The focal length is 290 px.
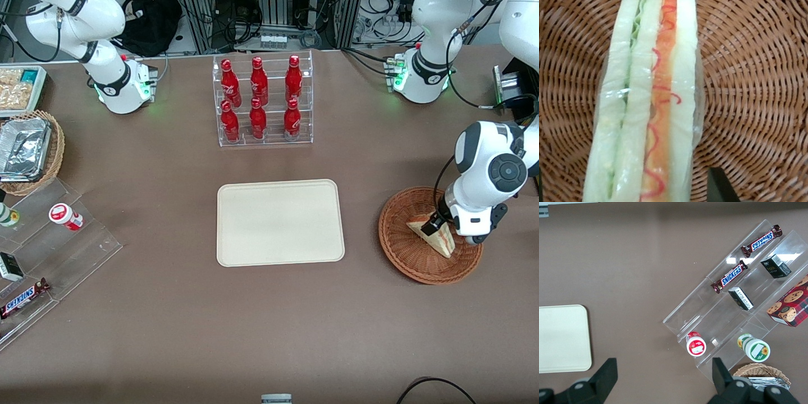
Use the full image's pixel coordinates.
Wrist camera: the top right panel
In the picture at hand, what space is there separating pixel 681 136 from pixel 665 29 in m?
0.063

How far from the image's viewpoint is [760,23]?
214 mm

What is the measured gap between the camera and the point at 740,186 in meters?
0.252

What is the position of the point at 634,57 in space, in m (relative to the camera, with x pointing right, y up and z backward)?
(-0.022, 0.024, -0.158)

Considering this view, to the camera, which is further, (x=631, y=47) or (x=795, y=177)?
(x=795, y=177)

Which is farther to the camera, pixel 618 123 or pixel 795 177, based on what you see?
pixel 795 177

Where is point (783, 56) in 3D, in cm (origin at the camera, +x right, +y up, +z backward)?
(8.0, 3.3, -21.9)

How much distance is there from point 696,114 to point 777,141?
11.5cm

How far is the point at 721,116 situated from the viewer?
0.236 metres

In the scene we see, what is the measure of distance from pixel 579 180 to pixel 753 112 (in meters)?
0.156

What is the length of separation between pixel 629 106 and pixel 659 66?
2.8 cm

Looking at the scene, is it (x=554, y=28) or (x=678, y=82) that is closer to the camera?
(x=678, y=82)

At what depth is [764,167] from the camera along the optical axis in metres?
0.246

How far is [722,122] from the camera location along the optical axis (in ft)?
0.780

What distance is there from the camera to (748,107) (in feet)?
0.764

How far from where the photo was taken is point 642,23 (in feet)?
0.554

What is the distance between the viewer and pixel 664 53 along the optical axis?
0.158 meters
